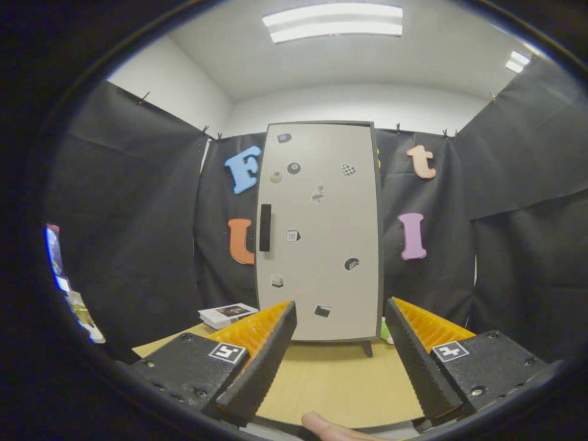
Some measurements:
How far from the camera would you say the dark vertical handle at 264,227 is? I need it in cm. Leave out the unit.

59.1

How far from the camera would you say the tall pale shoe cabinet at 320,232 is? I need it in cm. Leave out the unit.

57.7

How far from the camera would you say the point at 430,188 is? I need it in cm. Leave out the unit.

104.7

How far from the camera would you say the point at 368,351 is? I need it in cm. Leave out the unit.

51.7

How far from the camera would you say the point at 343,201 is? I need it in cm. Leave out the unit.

57.7

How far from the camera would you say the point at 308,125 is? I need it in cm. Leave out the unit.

66.1

